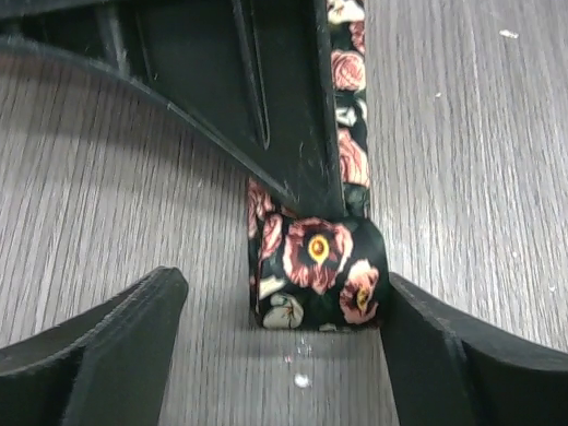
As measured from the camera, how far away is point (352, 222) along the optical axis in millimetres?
134

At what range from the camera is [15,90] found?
0.577ft

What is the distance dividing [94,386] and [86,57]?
0.290 ft

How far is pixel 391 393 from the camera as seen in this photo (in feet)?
0.472

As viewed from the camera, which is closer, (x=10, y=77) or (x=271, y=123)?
(x=271, y=123)

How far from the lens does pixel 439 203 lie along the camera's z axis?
0.170 meters

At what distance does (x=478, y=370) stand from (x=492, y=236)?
0.107 metres

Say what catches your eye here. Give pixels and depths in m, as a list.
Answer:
- small tight coil (318, 270): 0.126 m

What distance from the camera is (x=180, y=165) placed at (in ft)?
0.554

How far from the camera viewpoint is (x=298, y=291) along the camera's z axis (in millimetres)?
126

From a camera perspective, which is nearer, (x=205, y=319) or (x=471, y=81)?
(x=205, y=319)

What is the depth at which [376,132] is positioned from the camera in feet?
0.589

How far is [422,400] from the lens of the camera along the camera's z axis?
0.101 meters

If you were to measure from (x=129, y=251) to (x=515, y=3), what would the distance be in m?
0.213

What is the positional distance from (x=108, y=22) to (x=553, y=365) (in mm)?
128

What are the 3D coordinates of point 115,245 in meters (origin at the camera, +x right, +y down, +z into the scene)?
(-0.061, 0.012, 0.156)

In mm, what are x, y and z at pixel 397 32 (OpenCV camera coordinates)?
(52, -83, 199)

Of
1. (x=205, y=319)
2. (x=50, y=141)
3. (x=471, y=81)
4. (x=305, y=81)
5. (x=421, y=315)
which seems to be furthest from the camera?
(x=471, y=81)
